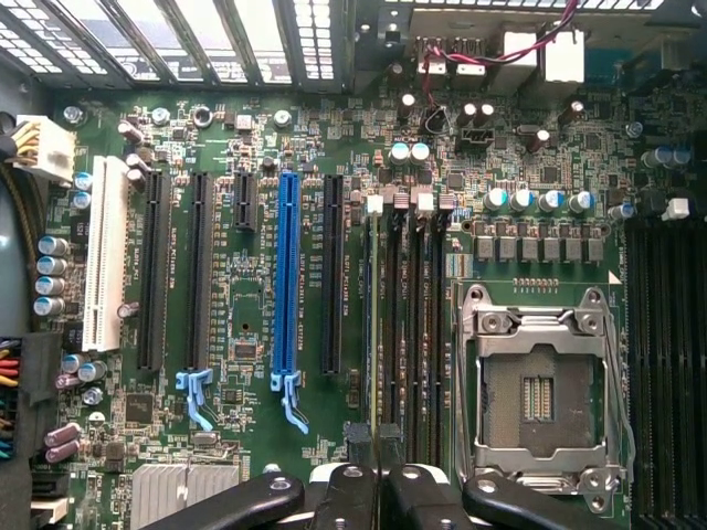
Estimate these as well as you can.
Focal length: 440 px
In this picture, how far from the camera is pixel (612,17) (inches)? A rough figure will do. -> It's about 7 inches away.
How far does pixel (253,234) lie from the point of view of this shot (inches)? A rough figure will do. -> That's 8 inches.
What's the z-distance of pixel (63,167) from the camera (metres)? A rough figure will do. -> The depth is 0.20 metres.
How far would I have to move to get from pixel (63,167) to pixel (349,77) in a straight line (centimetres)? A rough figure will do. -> I'd say 14 centimetres.
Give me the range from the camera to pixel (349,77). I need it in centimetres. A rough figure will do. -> Its depth is about 20 centimetres.
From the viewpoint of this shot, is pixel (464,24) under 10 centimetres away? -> No
